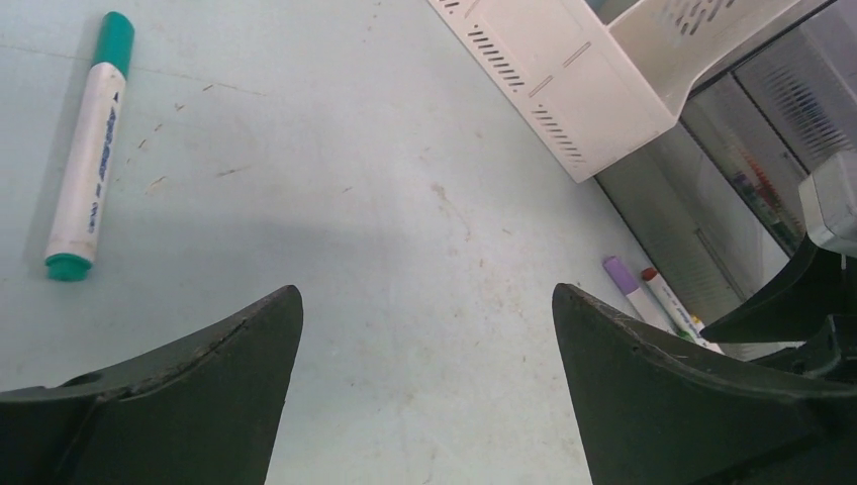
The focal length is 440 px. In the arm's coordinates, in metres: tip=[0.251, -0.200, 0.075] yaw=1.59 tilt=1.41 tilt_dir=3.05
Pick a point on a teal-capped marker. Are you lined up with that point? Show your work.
Teal-capped marker: pixel (70, 255)
Going straight down, the gripper lands at: (344, 342)
Error right in the image ~ -0.108 m
Error up in the image ~ 0.012 m
Image right, in the arm's axes = (cos(yaw), sin(yaw)) = (cos(1.59), sin(1.59)) = (-0.019, 1.000)
Image up, in the arm's axes = (-sin(yaw), cos(yaw)) = (-1.000, -0.019)
Move = error right * image right + error up * image up = -0.108 * (-0.019, 1.000) + 0.012 * (-1.000, -0.019) = (-0.010, -0.108) m
Goal = tip + move = (0.251, -0.200) + (-0.010, -0.108) = (0.241, -0.308) m
Distance to move = sqrt((-0.010)**2 + (-0.108)**2) = 0.108 m
Lined up (within 0.02 m)? 0.108 >= 0.02, so no
